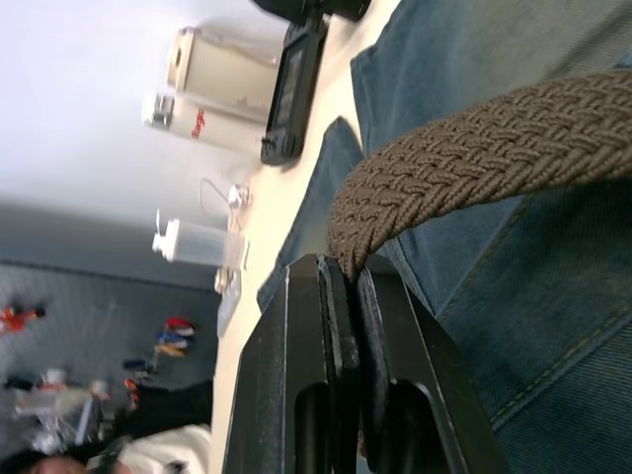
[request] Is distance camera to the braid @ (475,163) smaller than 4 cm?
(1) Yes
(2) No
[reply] 2
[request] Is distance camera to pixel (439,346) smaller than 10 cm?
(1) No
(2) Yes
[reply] 2
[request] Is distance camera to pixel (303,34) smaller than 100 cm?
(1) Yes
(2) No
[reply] 1
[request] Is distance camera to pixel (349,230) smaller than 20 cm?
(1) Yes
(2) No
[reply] 1
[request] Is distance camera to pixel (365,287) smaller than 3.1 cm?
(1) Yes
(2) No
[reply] 2
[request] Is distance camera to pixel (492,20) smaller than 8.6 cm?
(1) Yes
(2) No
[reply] 2
